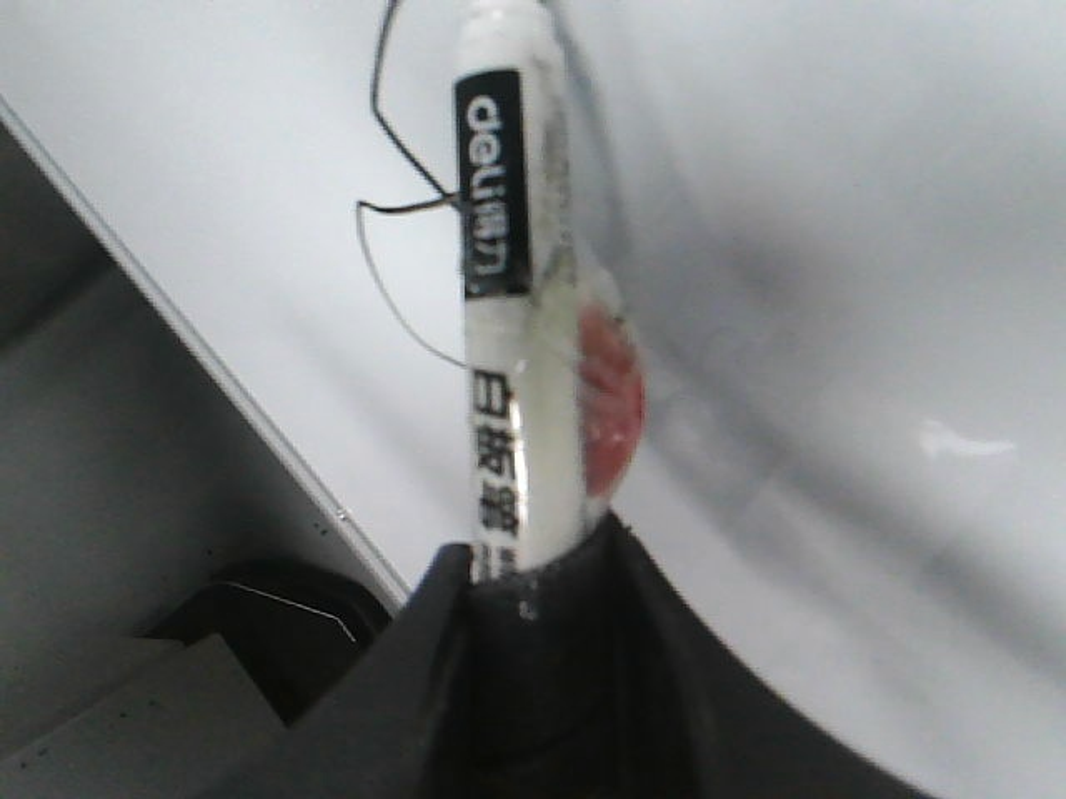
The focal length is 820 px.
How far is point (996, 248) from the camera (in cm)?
9.9
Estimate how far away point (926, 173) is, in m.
0.10
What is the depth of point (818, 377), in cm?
12.7
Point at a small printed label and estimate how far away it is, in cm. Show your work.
Location: (493, 198)
Endpoints: (487, 72), (498, 293)
Span in the image = √((498 - 487)² + (293 - 72)²) = 221 px
True span ≈ 2.8 cm
Distance = focal length × true span / span in the image = 820 × 2.8 / 221 = 10.4 cm
